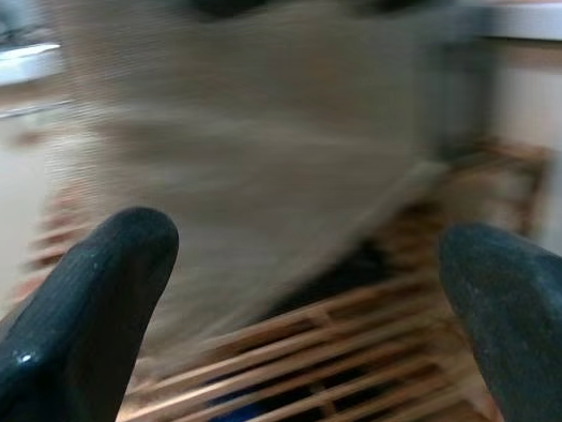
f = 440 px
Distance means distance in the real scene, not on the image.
[request] Measure the spot at pixel [494, 239] to the spot at pixel [525, 335], straight line. Tell me briefly.
[reply] Straight line: 21 millimeters.
[request] Depth of the spot at pixel [555, 306] from the viewer? Tell me briefly.
[reply] 65 millimeters.
[request] From this vantage point, how far off is the spot at pixel [10, 323]? Tell me briefly.
[reply] Approximately 61 millimeters.
[request] Not the pixel distance, the real one: how far is the spot at pixel [467, 276] from the spot at pixel [10, 323]? Tell me briefly.
[reply] It comes to 82 millimeters.
[request] Does the spot at pixel [467, 276] sit beyond the 190 millimeters mark from the camera?
[reply] No.
[request] Measured from the camera, is the spot at pixel [494, 239] farther than the spot at pixel [14, 27]?
[reply] No.
[request] From the viewpoint of this shot, is the spot at pixel [525, 335] under 200 millimeters away?
[reply] Yes.
[request] I'd like to know the distance between the spot at pixel [555, 306] and the spot at pixel [14, 27]. Tell me briefly.
[reply] Just about 1316 millimeters.
